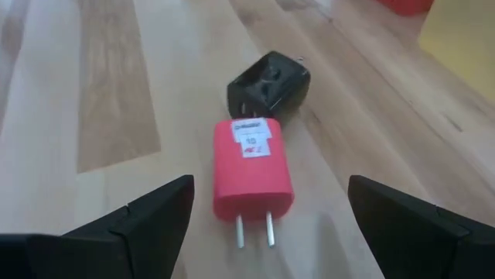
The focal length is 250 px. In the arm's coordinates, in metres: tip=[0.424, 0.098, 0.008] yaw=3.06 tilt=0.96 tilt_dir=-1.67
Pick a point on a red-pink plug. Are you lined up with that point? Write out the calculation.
Red-pink plug: at (252, 167)
Where the gripper would land if lowered straight down: (272, 183)
Offset right in the image ≈ -0.009 m
Offset up in the image ≈ 0.003 m
Image right, in the arm's axes = (cos(yaw), sin(yaw)) = (cos(3.06), sin(3.06)) = (-0.997, 0.082)
Image up, in the arm's axes = (-sin(yaw), cos(yaw)) = (-0.082, -0.997)
Move = offset right * image right + offset up * image up = -0.009 * (-0.997, 0.082) + 0.003 * (-0.082, -0.997) = (0.009, -0.004) m
Goal = tip + move = (0.424, 0.098) + (0.009, -0.004) = (0.433, 0.094) m
Distance to move = sqrt(0.009^2 + (-0.004)^2) = 0.010 m
Lined up (within 0.02 m)? 0.010 < 0.02, so yes
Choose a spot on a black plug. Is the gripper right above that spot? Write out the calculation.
Black plug: at (269, 84)
Where the gripper would land if lowered straight down: (272, 183)
Offset right in the image ≈ 0.001 m
Offset up in the image ≈ 0.054 m
Image right, in the arm's axes = (cos(yaw), sin(yaw)) = (cos(3.06), sin(3.06)) = (-0.997, 0.082)
Image up, in the arm's axes = (-sin(yaw), cos(yaw)) = (-0.082, -0.997)
Move = offset right * image right + offset up * image up = 0.001 * (-0.997, 0.082) + 0.054 * (-0.082, -0.997) = (-0.005, -0.054) m
Goal = tip + move = (0.424, 0.098) + (-0.005, -0.054) = (0.419, 0.044) m
Distance to move = sqrt((-0.005)^2 + (-0.054)^2) = 0.054 m
Lined up (within 0.02 m)? 0.054 >= 0.02, so no
